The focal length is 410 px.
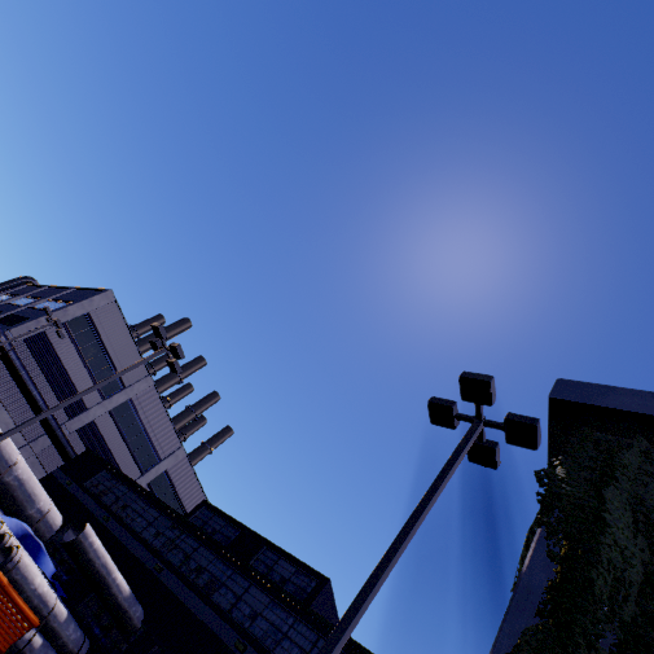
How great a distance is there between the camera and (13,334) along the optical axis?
1110 inches

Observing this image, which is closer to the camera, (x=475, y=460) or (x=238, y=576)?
(x=475, y=460)

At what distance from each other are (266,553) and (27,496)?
12.1m

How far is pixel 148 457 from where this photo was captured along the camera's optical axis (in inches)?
1445

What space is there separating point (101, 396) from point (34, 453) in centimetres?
594

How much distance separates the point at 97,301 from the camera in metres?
32.2

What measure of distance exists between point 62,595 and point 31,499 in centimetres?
488

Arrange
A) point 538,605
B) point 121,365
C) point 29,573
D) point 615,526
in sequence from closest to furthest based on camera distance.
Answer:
1. point 538,605
2. point 615,526
3. point 29,573
4. point 121,365

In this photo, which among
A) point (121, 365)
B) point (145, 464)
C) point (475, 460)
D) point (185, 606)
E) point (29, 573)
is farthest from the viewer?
point (145, 464)

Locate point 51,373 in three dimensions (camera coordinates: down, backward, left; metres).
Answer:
(3.55, -30.28, 20.61)

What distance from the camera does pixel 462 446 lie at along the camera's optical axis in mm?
8716

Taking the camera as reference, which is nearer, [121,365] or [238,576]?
[238,576]

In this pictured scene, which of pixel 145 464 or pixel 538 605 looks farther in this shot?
pixel 145 464

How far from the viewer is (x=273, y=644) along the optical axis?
1486 centimetres

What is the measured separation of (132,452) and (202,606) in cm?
2225

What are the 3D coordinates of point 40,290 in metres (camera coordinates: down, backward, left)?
(-3.68, -42.64, 29.95)

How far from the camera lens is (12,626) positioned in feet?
40.3

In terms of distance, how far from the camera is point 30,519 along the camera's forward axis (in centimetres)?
1924

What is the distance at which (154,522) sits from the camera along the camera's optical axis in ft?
71.7

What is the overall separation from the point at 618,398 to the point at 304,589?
1777 cm

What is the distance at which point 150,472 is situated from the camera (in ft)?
120

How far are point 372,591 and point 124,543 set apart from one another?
19576mm

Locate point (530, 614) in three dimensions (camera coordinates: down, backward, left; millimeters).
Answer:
(3778, -5375, -2652)
